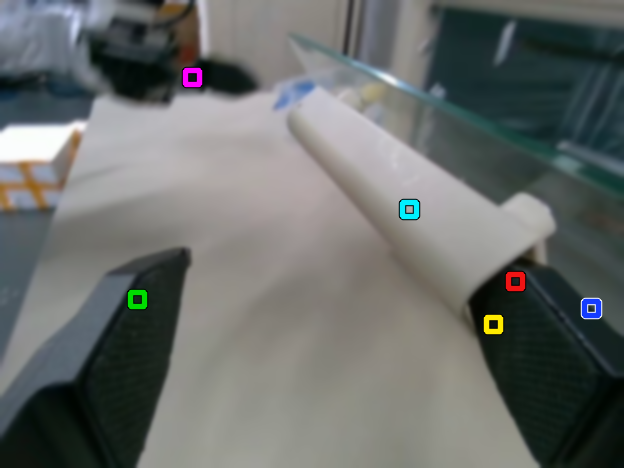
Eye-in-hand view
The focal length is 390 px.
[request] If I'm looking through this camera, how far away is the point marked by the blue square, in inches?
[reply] 2.6 in
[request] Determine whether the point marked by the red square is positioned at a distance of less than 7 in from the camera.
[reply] yep
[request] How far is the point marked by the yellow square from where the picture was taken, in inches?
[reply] 3.2 in
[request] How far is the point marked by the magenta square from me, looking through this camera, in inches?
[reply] 12.1 in
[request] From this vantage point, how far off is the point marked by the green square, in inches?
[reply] 2.8 in
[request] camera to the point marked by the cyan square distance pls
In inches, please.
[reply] 3.7 in
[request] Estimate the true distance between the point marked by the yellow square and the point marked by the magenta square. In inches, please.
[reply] 11.8 in
